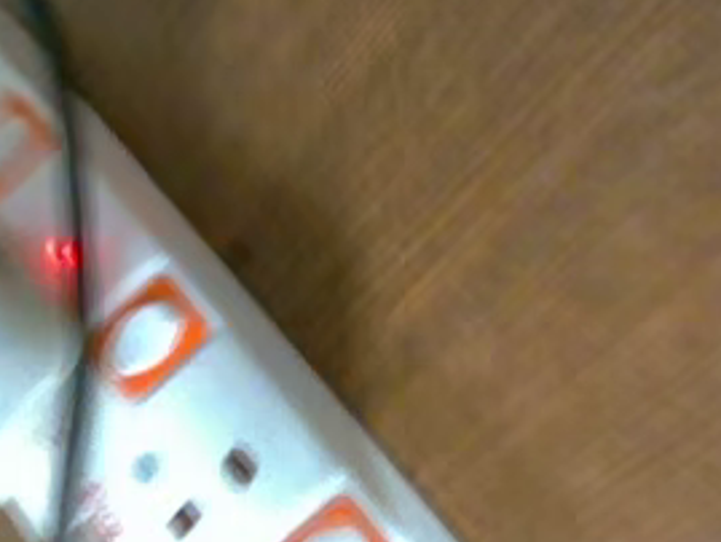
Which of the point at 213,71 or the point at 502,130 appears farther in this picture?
the point at 213,71

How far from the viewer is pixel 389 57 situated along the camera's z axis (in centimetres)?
16.9

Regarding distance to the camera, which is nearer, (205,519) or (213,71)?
(205,519)

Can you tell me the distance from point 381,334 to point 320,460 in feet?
0.099

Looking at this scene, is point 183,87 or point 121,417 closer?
point 121,417

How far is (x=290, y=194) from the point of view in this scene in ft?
0.588

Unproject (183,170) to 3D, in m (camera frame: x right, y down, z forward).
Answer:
(-0.039, -0.022, 0.188)

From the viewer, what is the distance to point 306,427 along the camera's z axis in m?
0.157

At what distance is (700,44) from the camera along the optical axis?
149 millimetres

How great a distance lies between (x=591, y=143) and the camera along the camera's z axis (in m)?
0.156

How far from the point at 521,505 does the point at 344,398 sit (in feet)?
0.127

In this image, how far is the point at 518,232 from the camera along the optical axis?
0.162 meters

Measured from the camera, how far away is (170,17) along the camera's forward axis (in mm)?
187

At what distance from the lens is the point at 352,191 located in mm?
174

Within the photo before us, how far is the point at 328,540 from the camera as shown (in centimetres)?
15.2

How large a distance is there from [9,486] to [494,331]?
4.12 inches

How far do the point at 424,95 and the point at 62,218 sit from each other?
7.5cm

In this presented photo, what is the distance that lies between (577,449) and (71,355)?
9.3cm

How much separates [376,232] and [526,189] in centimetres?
2.9

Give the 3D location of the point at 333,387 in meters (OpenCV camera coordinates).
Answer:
(-0.006, 0.024, 0.178)

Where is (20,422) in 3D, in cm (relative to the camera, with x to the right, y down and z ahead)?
(-6.6, 3.0, 16.1)
